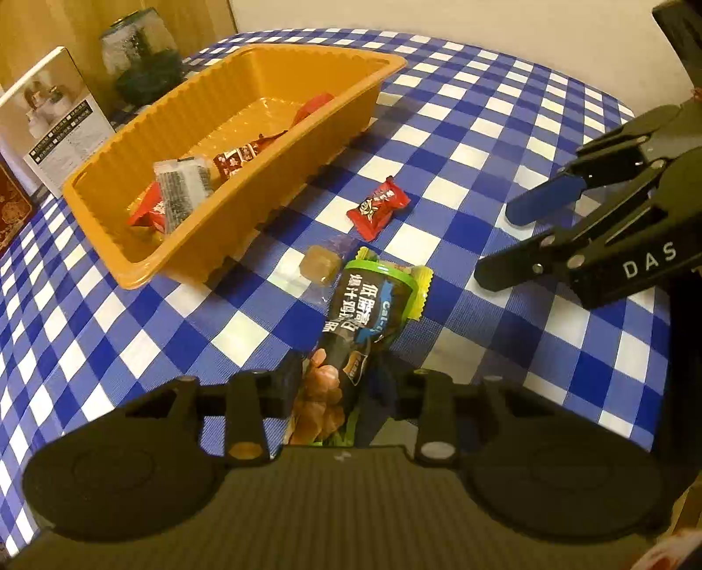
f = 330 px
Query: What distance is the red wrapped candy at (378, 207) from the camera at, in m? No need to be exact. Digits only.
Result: 0.21
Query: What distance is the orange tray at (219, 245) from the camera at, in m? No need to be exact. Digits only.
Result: 0.20
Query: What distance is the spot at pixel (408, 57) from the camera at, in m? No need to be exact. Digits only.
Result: 0.37
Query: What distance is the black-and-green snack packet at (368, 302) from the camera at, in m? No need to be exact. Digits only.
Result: 0.16
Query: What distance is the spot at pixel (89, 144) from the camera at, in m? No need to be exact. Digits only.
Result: 0.33
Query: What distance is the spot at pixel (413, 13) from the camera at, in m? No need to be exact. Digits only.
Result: 0.39
